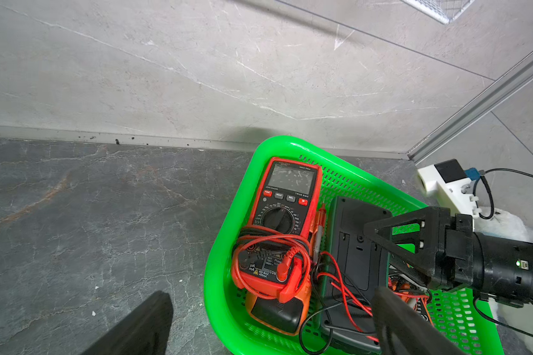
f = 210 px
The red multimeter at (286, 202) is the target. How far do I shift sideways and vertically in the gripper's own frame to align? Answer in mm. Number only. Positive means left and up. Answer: -18, -52
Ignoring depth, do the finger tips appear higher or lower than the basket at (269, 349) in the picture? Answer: higher
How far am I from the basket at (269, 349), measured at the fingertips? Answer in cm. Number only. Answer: 12.6
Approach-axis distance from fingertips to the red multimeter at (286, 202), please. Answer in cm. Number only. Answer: 16.5
